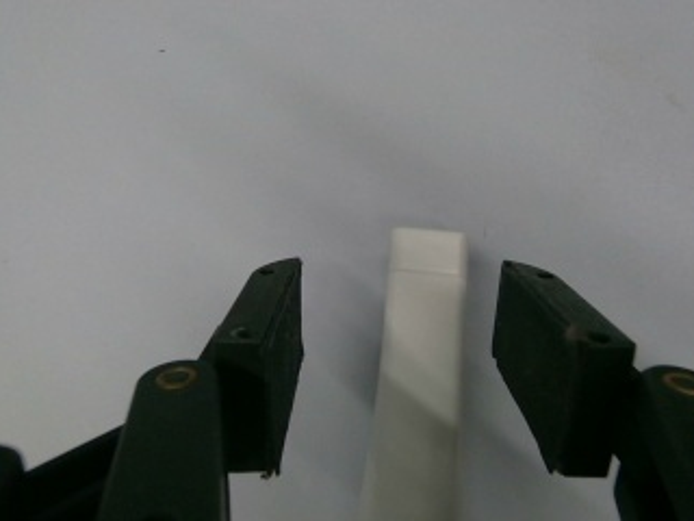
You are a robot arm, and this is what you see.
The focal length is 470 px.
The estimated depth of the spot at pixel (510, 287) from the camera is 94 mm.
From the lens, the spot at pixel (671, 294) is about 134 mm away.
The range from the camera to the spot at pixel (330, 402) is 128 mm.
